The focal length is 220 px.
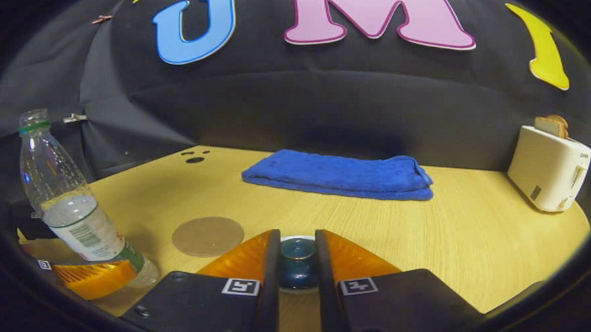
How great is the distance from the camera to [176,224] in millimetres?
280

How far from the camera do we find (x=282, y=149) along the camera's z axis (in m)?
0.551

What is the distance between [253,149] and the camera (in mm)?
594

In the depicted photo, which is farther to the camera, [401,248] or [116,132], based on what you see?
[116,132]

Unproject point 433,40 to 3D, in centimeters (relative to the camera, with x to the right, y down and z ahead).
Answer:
(26.7, -27.1, 27.2)

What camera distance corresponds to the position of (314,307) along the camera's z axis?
0.484 ft

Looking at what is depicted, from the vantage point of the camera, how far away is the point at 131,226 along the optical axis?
0.261m

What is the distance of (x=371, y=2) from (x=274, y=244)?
47.2 cm

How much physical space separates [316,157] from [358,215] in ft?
0.759

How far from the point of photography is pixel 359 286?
0.068 metres

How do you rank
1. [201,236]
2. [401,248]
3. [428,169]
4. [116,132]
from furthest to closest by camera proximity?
[116,132]
[428,169]
[201,236]
[401,248]

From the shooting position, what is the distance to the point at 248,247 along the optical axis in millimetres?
116

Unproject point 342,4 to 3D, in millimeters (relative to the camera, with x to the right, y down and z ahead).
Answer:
(95, -365, 296)

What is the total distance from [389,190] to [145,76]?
82.6cm

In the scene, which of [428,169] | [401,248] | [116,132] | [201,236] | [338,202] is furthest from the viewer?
[116,132]

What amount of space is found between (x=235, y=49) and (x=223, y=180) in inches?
14.07

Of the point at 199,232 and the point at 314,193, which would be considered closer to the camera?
the point at 199,232

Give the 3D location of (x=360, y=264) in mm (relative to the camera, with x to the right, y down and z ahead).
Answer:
(33, 57, 93)

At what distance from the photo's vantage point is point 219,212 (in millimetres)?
319

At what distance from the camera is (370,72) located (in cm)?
36.3

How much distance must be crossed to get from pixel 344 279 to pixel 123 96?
95.8 centimetres

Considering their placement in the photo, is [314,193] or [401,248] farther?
[314,193]

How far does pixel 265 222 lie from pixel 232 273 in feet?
0.697
